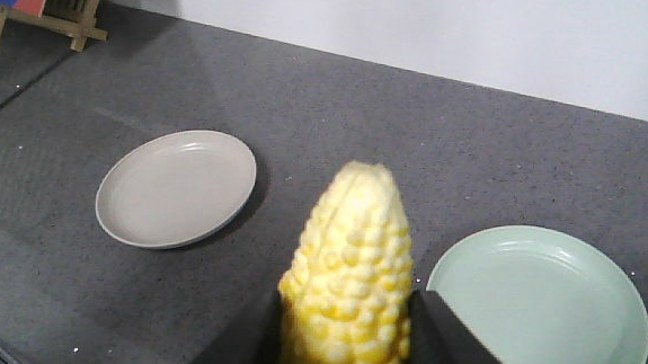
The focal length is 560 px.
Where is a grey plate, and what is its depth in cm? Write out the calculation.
Position in the image: (176, 188)
Opposite edges: (99, 222), (253, 158)
Apparent span = sqrt((253 - 99)**2 + (222 - 158)**2) = 167 px
Physical span ~ 19.9 cm
Depth = focal length * physical span / apparent span = 560 * 19.9 / 167 = 66.7 cm
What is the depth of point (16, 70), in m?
0.94
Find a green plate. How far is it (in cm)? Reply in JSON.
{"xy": [539, 317], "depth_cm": 52.8}
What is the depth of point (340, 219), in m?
0.11
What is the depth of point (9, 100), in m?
0.89
